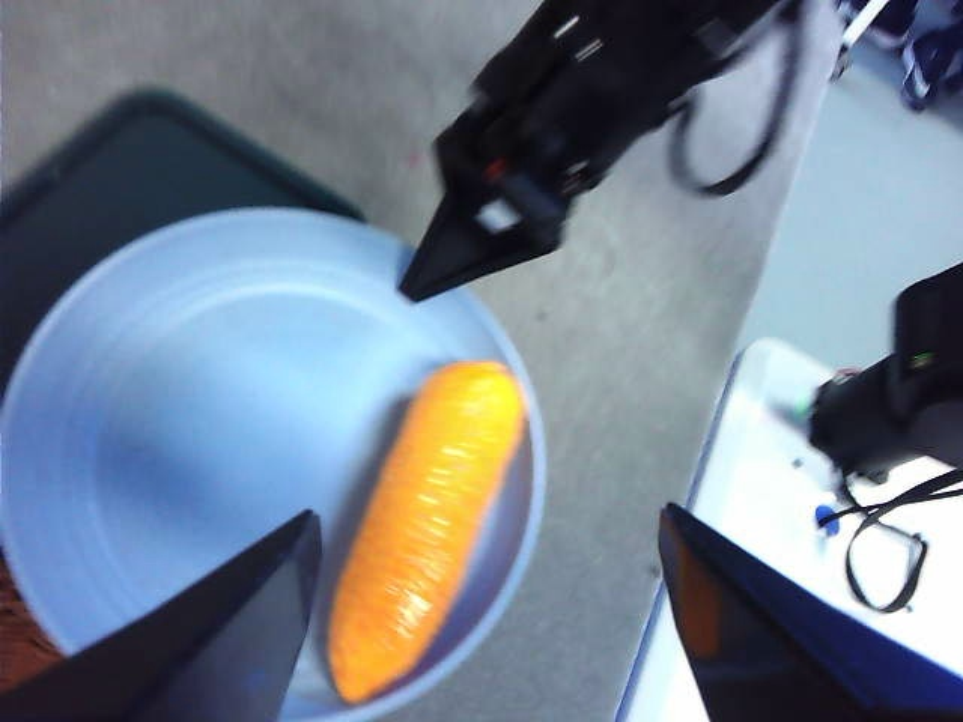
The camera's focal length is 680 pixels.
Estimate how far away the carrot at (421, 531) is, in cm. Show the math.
True size ≈ 4.8 cm
Edges: (367, 510), (470, 551)
Apparent size = √((470 - 367)² + (551 - 510)²) = 111 px
Distance = focal length × true size / apparent size = 680 × 4.8 / 111 = 29.4 cm
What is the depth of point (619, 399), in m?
0.427
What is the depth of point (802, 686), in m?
0.075
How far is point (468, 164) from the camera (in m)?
0.280
